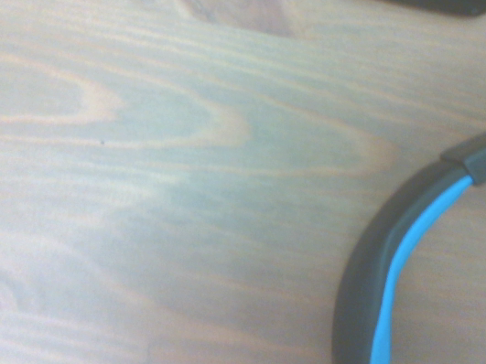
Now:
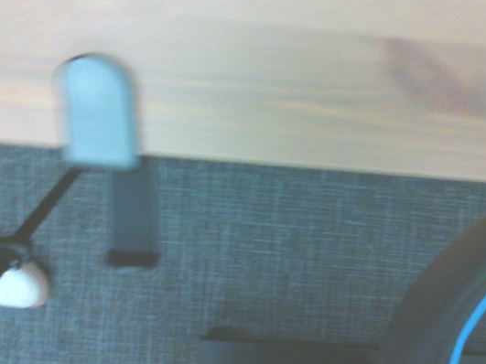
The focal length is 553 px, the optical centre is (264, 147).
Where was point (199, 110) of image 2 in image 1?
out of view
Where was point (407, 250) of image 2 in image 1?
out of view
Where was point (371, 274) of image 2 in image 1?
out of view
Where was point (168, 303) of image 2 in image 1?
out of view
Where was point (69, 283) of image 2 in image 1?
out of view
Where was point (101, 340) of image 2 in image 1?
out of view
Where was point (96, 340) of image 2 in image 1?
out of view
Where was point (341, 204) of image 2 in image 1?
out of view
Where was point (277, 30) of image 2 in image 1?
out of view
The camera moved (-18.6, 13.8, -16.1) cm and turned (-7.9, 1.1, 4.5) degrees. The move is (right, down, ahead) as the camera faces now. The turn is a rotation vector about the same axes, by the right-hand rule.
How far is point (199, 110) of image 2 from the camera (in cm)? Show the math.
In image 1: out of view, so can't triangulate
Depth by eye ~ 34.3 cm
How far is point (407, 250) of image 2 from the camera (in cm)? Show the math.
In image 1: out of view, so can't triangulate
Depth by eye ~ 116.5 cm
